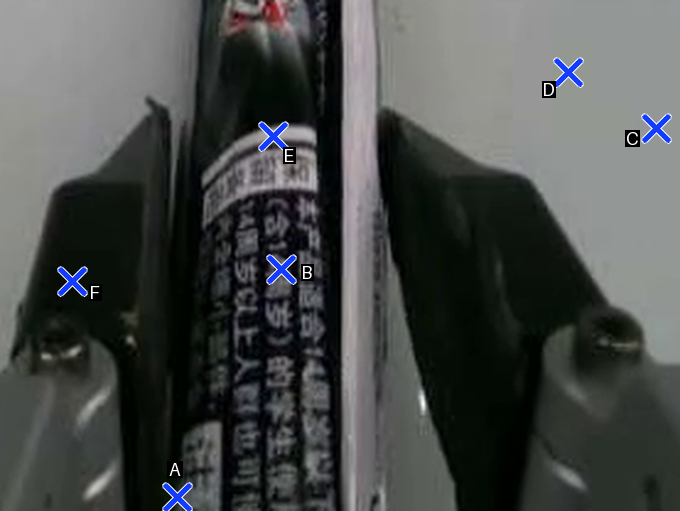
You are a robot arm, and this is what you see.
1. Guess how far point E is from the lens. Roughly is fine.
12 cm
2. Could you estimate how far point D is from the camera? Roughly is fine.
16 cm
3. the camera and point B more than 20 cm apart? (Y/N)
N
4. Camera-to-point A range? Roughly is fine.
10 cm
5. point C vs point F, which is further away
point C
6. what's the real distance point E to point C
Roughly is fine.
8 cm
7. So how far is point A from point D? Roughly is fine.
10 cm
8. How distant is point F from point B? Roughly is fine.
3 cm
